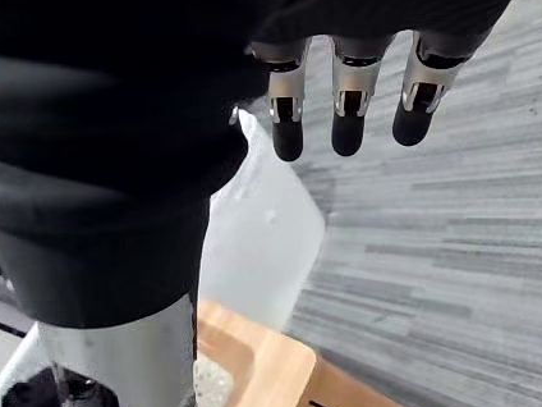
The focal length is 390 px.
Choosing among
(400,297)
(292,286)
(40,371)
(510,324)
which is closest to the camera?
(40,371)

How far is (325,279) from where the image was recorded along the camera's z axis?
3.376 ft

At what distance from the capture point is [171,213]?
63 millimetres

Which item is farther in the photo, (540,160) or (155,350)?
(540,160)

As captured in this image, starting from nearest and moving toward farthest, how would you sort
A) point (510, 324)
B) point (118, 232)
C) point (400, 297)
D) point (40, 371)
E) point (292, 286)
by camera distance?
1. point (118, 232)
2. point (40, 371)
3. point (510, 324)
4. point (400, 297)
5. point (292, 286)

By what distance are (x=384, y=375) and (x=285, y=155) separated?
71.6cm

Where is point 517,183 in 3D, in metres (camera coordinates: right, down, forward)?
(0.525, -0.042, 0.804)

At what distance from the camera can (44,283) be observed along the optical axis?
0.204 ft

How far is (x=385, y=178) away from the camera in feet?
3.618

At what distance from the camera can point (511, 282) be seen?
0.692m

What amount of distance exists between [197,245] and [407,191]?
1006mm

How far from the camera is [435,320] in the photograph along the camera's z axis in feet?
2.459

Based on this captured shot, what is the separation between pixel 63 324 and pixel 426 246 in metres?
0.898

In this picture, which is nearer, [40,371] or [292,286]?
[40,371]

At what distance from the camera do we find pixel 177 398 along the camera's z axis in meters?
0.095

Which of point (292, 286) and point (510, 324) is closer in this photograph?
point (510, 324)

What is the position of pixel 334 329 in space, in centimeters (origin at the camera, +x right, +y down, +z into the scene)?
(15.3, 30.5, 91.0)

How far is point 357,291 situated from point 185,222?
91.5 centimetres

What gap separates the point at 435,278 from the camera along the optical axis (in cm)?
80.4

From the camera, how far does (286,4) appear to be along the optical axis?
2.53 inches

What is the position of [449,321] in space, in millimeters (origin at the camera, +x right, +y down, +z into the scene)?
(351, 232, 728)

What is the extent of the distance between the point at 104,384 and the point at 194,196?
0.131ft

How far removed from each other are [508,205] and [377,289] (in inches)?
13.10
